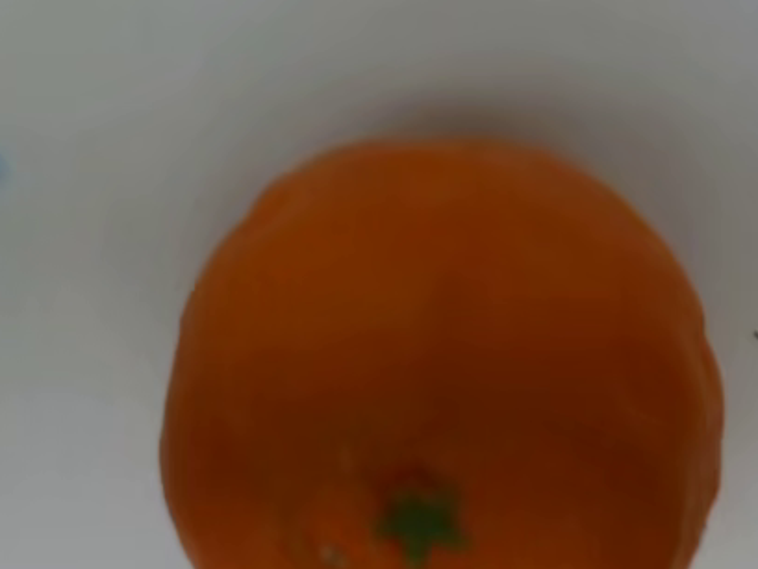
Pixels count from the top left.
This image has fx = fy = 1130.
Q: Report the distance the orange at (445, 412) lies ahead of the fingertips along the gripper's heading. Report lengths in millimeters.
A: The forward offset of the orange at (445, 412) from the gripper's fingertips along the gripper's pointing direction is 15 millimeters.
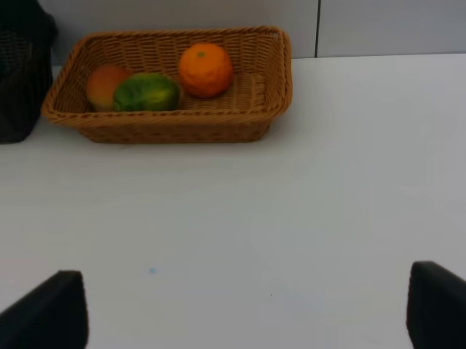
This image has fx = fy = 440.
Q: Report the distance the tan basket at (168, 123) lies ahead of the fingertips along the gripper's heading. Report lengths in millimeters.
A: The forward offset of the tan basket at (168, 123) from the gripper's fingertips along the gripper's pointing direction is 384 millimeters.
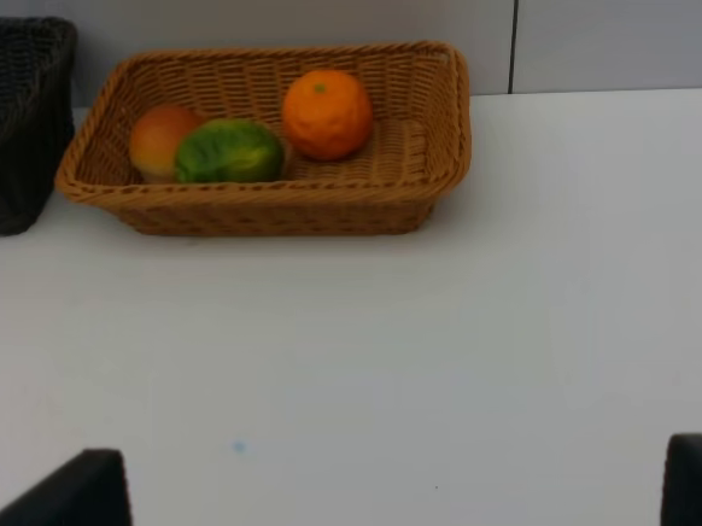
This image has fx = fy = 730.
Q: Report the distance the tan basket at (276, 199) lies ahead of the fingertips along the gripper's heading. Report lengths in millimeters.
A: The forward offset of the tan basket at (276, 199) from the gripper's fingertips along the gripper's pointing direction is 382 millimeters.
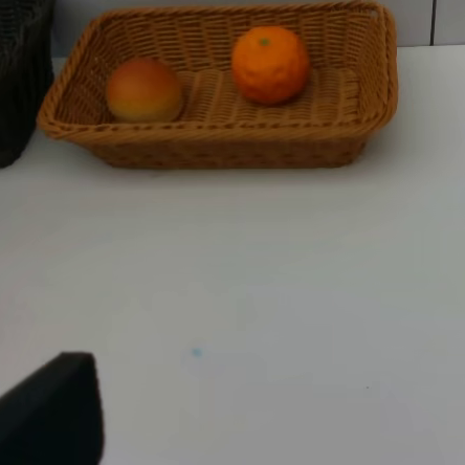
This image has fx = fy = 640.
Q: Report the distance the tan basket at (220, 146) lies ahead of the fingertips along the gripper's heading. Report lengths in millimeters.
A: The forward offset of the tan basket at (220, 146) from the gripper's fingertips along the gripper's pointing direction is 402 millimeters.
